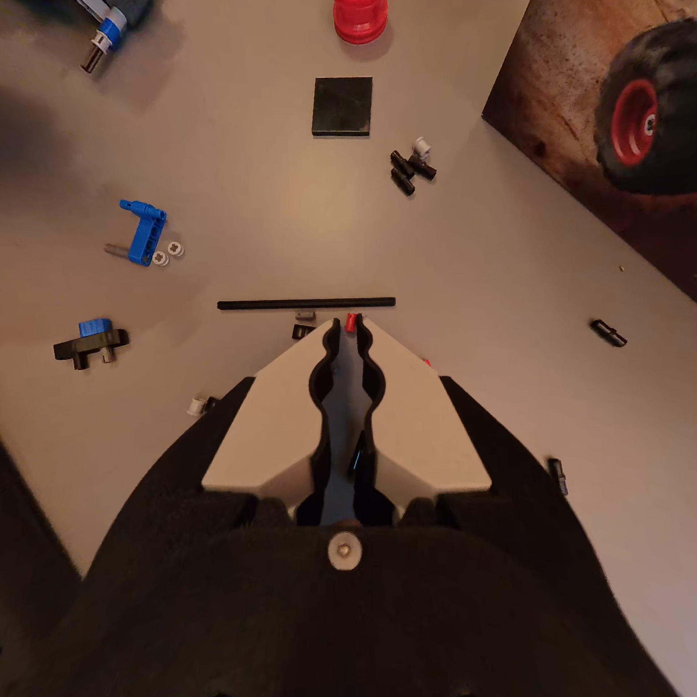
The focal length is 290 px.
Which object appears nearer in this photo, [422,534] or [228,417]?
[422,534]

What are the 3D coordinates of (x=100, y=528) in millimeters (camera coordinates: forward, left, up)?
(154, 131, -95)

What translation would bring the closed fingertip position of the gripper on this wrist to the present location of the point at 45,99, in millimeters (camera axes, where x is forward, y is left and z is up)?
(24, 184, 136)

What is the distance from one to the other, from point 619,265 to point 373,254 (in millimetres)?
123

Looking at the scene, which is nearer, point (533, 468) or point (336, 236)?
point (533, 468)

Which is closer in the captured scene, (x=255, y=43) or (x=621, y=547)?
(x=621, y=547)

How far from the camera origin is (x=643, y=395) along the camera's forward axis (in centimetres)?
14.1

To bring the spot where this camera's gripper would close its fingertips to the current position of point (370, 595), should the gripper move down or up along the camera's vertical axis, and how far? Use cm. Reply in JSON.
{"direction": "down", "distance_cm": 5.2}

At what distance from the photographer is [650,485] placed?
13.7 cm

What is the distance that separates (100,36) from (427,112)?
187 millimetres

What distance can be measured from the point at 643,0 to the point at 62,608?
32.9 centimetres

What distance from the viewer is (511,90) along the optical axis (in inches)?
5.32

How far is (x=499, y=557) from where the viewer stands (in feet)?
0.161

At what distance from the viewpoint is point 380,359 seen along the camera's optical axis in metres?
0.103

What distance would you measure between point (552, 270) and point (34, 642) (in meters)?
0.304

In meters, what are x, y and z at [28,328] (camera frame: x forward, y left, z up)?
(0.166, 0.182, 0.011)

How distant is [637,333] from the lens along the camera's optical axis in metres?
0.143

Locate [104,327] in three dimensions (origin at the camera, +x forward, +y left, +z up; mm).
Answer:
(158, 132, 11)

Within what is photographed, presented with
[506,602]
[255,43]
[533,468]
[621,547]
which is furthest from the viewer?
[255,43]

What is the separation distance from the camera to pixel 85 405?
6.31 inches

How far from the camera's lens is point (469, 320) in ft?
0.491

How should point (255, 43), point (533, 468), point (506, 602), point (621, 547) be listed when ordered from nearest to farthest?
1. point (506, 602)
2. point (533, 468)
3. point (621, 547)
4. point (255, 43)

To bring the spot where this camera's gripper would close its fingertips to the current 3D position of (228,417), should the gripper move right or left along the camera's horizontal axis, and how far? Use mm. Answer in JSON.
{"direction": "left", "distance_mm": 33}

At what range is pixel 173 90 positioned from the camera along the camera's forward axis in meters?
0.171

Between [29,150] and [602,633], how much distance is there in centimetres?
30.9

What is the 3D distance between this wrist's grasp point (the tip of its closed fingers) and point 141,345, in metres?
0.116

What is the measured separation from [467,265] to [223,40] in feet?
0.635
